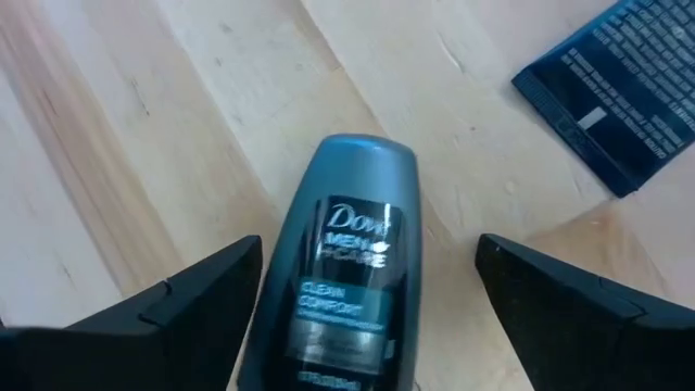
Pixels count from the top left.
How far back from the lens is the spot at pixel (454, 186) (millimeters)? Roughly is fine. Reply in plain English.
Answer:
The distance from the camera to the spot at pixel (454, 186) is 106mm.
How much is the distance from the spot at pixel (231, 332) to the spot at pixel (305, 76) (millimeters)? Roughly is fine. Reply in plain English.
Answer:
As the crow flies, the spot at pixel (231, 332) to the spot at pixel (305, 76) is 80mm.
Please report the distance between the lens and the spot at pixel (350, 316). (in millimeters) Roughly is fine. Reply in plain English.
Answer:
The camera sees the spot at pixel (350, 316) at a depth of 80mm.
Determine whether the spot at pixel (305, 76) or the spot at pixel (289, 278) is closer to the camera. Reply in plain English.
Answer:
Of the spot at pixel (289, 278) and the spot at pixel (305, 76), the one nearer the lens is the spot at pixel (289, 278).
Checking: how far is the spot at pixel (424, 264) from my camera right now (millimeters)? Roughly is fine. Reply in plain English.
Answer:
The depth of the spot at pixel (424, 264) is 109mm.
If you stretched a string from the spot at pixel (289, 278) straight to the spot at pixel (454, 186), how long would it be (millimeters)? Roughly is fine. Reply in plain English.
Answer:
The distance of the spot at pixel (289, 278) from the spot at pixel (454, 186) is about 56mm.
